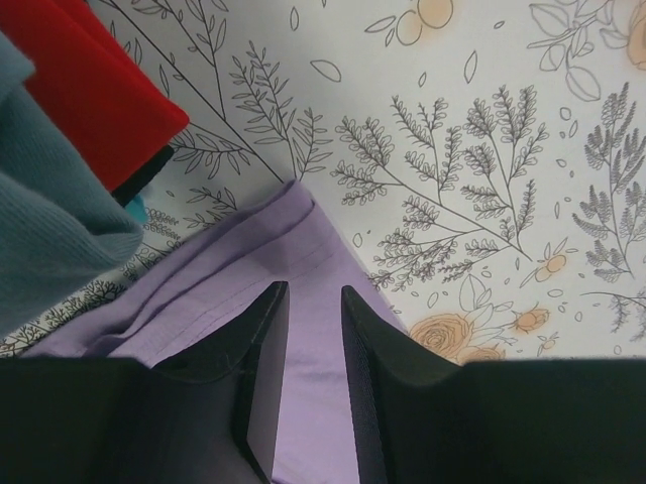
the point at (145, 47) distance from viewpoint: 117 mm
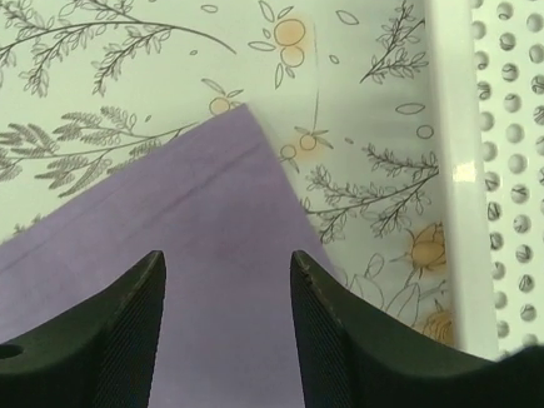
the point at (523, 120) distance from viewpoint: 198 mm
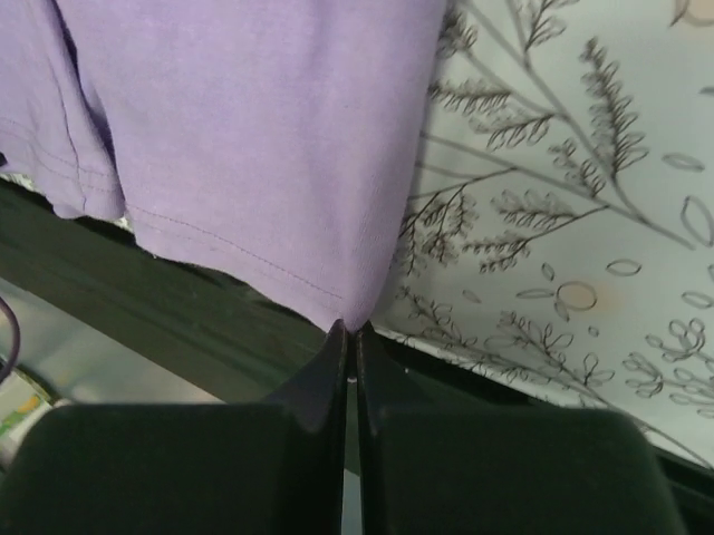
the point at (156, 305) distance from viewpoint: 249 mm
